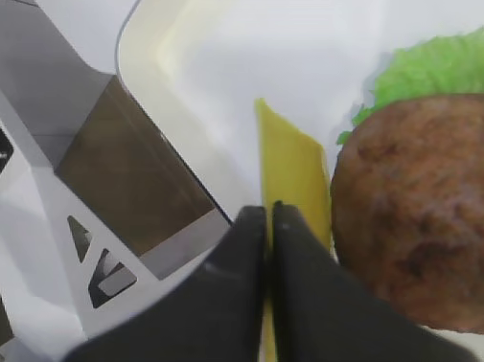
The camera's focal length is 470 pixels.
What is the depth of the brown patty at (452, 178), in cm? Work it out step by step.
Real span ~ 8.5 cm
Endpoints: (452, 95), (452, 328)
Span in the image = 328 - 95 = 233 px
Depth = focal length * real span / span in the image = 470 * 8.5 / 233 = 17.1 cm
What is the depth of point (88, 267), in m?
0.53
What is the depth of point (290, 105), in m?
0.25
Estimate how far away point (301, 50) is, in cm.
24.6
